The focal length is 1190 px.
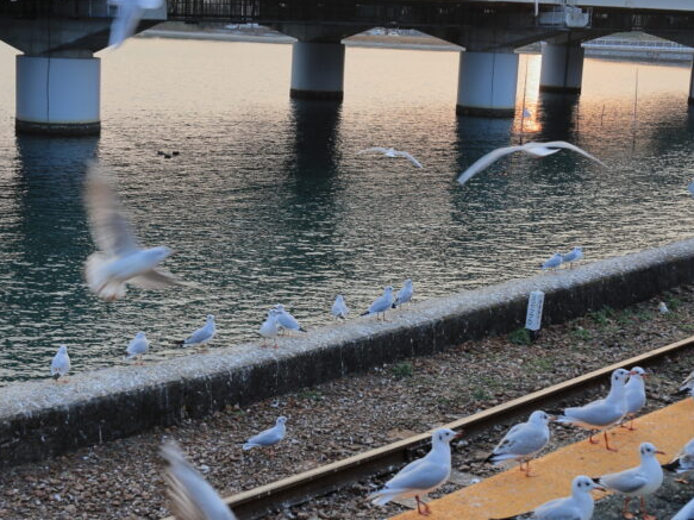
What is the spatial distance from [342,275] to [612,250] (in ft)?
23.1

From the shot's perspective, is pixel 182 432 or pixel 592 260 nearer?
pixel 182 432

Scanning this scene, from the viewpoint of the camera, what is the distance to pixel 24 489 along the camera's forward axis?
951 cm

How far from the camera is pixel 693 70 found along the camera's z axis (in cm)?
7653

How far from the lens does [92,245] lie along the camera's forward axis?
24274 millimetres

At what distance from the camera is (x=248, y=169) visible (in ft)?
122

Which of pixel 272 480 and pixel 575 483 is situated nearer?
pixel 575 483

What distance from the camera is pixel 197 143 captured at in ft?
142

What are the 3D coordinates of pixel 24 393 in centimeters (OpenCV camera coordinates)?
(-286, 118, 1048)

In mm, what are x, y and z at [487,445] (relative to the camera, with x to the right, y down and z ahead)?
(1282, 1697, 10942)

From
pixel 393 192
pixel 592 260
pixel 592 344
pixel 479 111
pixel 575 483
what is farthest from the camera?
pixel 479 111

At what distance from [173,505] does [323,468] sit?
4367mm

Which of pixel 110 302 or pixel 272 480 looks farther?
pixel 110 302

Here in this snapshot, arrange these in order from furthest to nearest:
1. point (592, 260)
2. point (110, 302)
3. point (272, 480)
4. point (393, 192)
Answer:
point (393, 192) → point (592, 260) → point (110, 302) → point (272, 480)

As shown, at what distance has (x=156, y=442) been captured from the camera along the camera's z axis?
1082 cm

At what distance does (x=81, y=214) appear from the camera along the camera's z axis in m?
27.6

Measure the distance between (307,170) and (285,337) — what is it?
23874 millimetres

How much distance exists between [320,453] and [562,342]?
5506 mm

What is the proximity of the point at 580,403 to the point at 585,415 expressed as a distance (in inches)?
87.7

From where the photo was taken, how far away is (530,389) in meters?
12.9

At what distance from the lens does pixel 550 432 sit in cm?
1128

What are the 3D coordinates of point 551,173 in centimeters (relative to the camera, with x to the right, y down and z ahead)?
(669, -284, 3920)

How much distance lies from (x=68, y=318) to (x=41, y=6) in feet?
88.7
